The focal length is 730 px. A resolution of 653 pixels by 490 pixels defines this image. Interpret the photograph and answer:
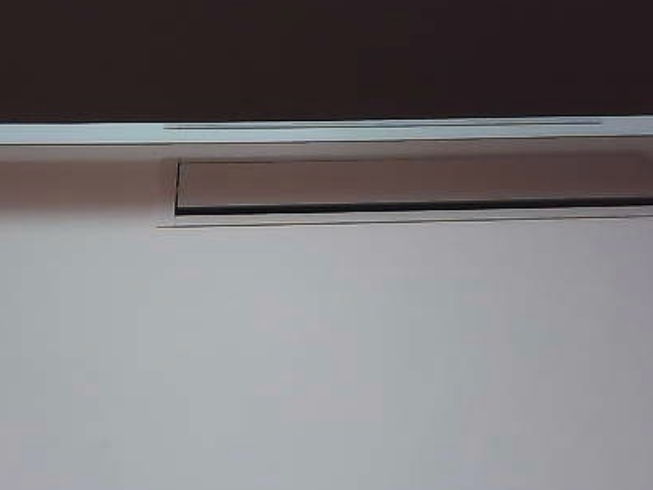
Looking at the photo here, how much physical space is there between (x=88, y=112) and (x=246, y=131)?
0.423 feet

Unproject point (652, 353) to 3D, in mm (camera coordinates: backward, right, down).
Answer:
(-397, 168, 57)

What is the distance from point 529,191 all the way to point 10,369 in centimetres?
39.3

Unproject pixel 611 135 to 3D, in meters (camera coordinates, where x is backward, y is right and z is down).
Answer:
(-0.673, 0.247, -0.095)

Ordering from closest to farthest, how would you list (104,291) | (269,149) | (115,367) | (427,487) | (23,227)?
(427,487) → (115,367) → (104,291) → (23,227) → (269,149)

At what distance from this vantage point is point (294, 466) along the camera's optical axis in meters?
0.304

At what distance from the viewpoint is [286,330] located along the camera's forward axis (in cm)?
39.1

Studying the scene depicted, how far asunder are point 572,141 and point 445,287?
29.3 cm

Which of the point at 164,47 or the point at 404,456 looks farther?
the point at 164,47

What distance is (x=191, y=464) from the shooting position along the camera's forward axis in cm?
29.9

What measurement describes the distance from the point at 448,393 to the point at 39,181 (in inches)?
13.72

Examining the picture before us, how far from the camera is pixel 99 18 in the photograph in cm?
54.8

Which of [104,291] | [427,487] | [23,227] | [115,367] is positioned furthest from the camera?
[23,227]

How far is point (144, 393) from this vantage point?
336mm

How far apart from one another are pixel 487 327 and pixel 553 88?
0.305 meters

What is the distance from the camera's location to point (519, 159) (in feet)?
2.062

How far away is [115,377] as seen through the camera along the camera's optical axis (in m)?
0.345

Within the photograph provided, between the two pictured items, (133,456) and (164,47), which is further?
(164,47)

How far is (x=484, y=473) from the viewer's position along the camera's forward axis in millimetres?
310

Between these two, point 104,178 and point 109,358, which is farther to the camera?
point 104,178

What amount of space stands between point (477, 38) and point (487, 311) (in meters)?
0.273

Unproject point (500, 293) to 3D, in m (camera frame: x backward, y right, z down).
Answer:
(-0.440, 0.101, 0.029)

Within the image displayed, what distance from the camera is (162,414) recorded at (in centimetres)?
32.5
